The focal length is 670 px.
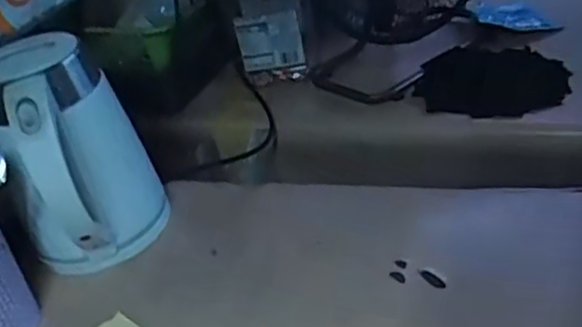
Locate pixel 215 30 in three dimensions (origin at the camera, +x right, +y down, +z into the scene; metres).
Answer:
(-0.109, -0.192, 0.966)

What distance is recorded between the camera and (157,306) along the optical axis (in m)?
0.63

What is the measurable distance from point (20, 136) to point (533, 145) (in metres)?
0.57

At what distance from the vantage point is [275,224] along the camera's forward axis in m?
0.69

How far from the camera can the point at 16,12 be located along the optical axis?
75.9 cm

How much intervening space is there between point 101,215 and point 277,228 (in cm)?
17.5

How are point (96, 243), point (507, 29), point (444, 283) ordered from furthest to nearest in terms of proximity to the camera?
point (507, 29) → point (96, 243) → point (444, 283)

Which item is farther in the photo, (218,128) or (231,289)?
(218,128)

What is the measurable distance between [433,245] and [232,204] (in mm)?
237

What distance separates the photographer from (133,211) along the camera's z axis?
69.0cm

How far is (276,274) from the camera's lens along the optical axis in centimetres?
63.4

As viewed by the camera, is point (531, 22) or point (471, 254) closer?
point (471, 254)

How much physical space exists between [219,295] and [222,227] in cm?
9.3

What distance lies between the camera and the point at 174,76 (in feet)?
3.17

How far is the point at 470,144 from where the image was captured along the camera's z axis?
2.689 feet

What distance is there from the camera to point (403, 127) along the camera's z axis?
32.97 inches

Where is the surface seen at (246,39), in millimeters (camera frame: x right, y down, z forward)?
(-65, -180, 972)

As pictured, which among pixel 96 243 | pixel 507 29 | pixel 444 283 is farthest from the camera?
pixel 507 29

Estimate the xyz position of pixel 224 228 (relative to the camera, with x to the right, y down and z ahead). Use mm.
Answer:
(-69, 67, 693)

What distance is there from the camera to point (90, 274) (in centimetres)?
68.2

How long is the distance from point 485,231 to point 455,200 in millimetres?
67

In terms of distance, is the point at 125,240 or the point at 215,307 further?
the point at 125,240

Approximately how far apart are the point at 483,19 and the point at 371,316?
603mm
